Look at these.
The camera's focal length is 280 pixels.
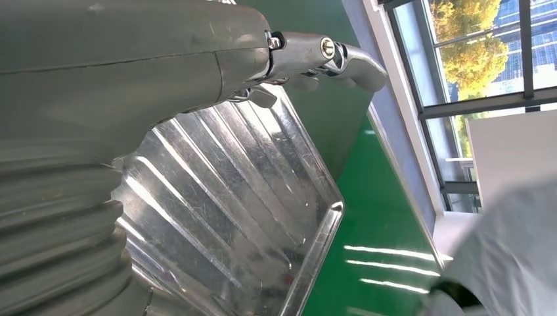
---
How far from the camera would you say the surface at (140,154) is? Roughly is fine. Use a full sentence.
The camera's distance to the surface at (140,154) comes out to 24 cm.
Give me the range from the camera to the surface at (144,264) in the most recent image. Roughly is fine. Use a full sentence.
The camera depth at the surface at (144,264) in the most recent image is 23 cm.
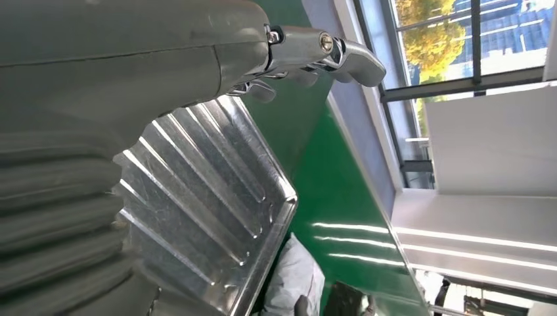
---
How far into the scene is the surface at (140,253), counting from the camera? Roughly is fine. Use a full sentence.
The depth of the surface at (140,253) is 29 cm.
